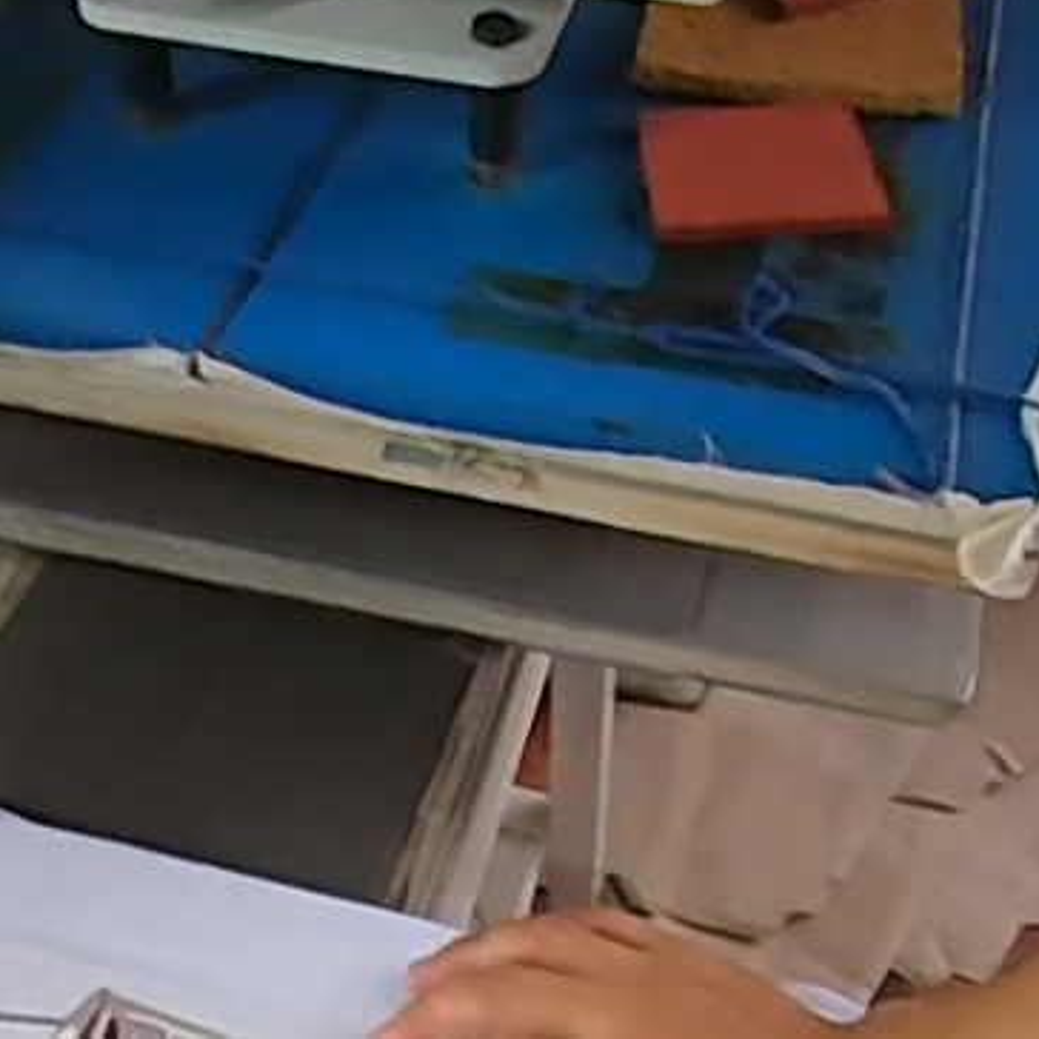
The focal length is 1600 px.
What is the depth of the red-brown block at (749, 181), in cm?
63.6
